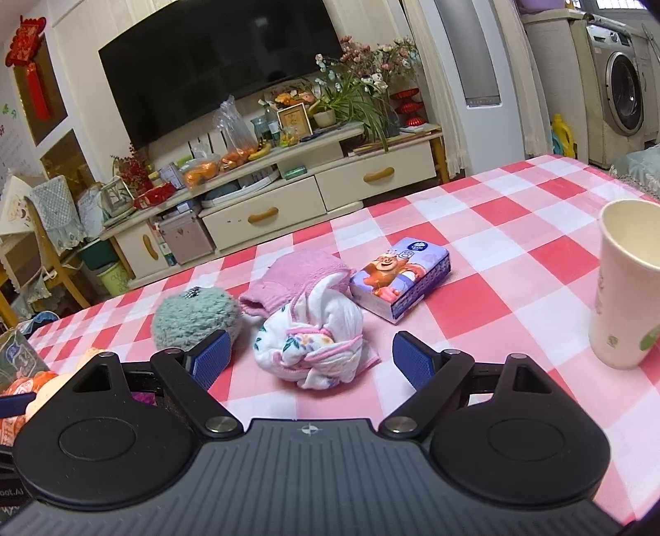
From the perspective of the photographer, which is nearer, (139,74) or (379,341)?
(379,341)

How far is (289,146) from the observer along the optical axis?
1227mm

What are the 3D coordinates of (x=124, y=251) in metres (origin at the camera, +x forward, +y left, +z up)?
(1.338, 0.975, 0.057)

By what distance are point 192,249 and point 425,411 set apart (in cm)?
140.2

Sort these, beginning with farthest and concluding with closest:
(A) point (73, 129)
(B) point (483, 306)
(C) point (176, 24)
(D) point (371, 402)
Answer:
(A) point (73, 129) > (C) point (176, 24) > (B) point (483, 306) > (D) point (371, 402)

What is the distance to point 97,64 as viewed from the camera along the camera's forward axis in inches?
42.57

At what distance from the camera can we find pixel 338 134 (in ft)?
3.872

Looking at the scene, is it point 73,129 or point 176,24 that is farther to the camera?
point 73,129

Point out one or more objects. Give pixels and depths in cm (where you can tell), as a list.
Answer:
- paper cup [625, 285]
- red-and-white checked tablecloth [516, 264]: 22.2 cm
- tissue pack [402, 278]: 22.4 cm

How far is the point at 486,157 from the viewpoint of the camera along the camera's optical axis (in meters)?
1.120

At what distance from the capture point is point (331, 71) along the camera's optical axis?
119.9cm

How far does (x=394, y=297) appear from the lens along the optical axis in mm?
215

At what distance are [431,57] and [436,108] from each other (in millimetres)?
231

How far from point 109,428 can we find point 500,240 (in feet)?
1.008

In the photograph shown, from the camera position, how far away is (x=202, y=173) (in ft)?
3.929

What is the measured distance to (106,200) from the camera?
1317mm

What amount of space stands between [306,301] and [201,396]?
0.444 ft

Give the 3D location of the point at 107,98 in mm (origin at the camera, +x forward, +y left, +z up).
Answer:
(1193, 1141, 889)
